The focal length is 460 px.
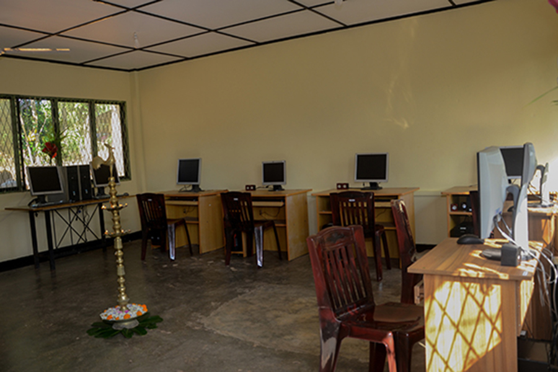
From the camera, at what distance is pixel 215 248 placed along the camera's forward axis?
6590mm

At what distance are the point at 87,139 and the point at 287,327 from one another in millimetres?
5139

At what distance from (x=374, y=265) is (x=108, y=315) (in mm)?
2945

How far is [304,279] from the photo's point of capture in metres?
4.86

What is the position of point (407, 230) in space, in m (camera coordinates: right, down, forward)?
(0.84, 0.29, 3.00)

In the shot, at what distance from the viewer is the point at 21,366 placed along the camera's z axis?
10.4 feet

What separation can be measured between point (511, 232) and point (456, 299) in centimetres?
64

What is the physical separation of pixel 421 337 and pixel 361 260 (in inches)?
19.6

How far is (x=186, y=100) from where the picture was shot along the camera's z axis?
24.2ft

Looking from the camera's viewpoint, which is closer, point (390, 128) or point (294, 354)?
point (294, 354)

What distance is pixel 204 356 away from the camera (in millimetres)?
3166

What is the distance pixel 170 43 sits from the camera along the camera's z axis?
243 inches

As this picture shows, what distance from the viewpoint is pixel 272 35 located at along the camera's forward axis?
20.0 feet

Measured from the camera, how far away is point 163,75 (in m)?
7.57

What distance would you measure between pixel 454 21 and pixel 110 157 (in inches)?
159

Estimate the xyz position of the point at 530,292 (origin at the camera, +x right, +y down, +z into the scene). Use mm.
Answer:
(1483, 627, 2705)

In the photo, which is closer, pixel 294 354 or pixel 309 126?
pixel 294 354

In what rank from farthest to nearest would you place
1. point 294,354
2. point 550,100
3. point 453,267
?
point 550,100 → point 294,354 → point 453,267

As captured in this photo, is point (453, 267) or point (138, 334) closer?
point (453, 267)

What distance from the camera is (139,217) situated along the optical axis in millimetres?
7984

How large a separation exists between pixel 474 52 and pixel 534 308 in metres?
3.34

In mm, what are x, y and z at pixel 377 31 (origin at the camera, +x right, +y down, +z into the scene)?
(1219, -1919, 5691)

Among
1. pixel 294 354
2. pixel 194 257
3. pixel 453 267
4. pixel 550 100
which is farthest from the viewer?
pixel 194 257
